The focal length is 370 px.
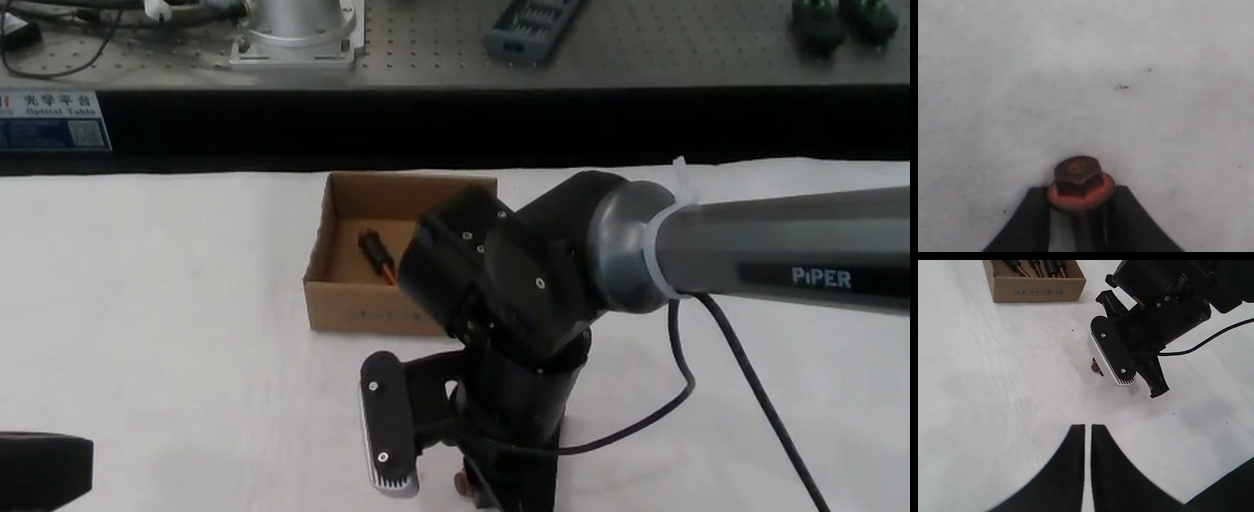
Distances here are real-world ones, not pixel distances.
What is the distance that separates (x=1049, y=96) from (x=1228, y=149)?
61 mm

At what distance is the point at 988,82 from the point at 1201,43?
0.061 meters

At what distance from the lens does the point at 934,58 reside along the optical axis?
94 mm

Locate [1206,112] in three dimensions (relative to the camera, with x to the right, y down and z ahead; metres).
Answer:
(0.037, -0.004, 0.114)

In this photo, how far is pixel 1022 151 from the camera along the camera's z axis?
10.8 cm

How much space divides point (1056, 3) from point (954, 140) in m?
0.047

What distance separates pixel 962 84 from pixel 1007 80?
12 mm

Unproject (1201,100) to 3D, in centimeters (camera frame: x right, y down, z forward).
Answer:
(3.5, -0.8, 11.3)

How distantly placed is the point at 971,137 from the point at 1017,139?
0.013 m

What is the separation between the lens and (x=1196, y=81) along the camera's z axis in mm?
110

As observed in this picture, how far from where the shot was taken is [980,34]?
9.4cm

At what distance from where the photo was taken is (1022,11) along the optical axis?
0.307 feet

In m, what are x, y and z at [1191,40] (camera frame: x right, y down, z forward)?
(0.030, -0.025, 0.105)

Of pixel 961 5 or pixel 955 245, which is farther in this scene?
pixel 955 245

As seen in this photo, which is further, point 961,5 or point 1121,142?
point 1121,142

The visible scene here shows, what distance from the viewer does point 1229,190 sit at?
12.7 centimetres

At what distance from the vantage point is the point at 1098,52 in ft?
0.332

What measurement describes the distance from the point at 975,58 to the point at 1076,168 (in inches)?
1.60

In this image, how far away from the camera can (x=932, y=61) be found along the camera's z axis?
94mm

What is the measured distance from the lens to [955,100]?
99 mm
